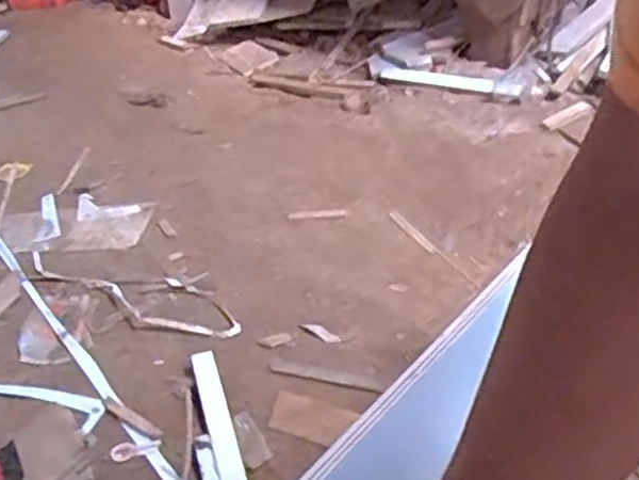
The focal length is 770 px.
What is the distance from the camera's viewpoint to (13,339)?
1279 mm

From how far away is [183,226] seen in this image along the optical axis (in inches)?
61.11

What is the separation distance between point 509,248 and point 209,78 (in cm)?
121.8

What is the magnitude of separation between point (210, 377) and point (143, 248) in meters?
0.45

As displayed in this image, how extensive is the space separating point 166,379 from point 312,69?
1.35 meters

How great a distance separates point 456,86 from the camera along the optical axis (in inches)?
82.35

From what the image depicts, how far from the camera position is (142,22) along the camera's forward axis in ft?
9.06

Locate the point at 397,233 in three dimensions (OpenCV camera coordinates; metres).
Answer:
(0.153, -0.014, 1.512)

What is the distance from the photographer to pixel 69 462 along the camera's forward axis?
3.408 feet

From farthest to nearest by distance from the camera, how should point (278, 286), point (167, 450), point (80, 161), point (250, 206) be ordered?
point (80, 161), point (250, 206), point (278, 286), point (167, 450)

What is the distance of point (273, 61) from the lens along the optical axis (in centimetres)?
237.8

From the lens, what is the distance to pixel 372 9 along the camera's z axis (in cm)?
235.6

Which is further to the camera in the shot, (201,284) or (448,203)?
(448,203)

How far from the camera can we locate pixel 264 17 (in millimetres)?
2489

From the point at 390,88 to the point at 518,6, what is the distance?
38.7 centimetres

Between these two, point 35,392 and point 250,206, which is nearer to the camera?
point 35,392

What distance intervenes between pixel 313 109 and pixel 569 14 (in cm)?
83.4

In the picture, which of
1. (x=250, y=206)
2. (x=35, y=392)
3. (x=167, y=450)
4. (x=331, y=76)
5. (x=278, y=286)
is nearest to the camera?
(x=167, y=450)

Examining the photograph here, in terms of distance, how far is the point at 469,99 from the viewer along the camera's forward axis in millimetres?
2014

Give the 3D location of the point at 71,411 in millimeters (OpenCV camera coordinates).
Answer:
(-370, 255, 1125)

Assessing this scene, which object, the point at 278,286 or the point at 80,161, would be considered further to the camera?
the point at 80,161

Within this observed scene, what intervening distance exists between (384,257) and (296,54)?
3.680 ft

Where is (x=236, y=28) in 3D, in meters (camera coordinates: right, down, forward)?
(-0.270, -0.691, 2.490)
